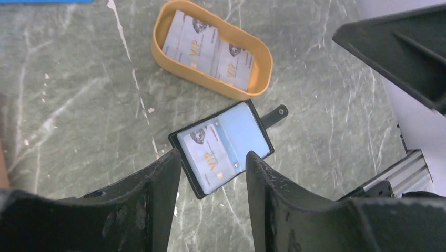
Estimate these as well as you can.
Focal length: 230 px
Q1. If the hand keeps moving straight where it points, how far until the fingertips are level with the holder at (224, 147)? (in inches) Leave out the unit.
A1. 4.6

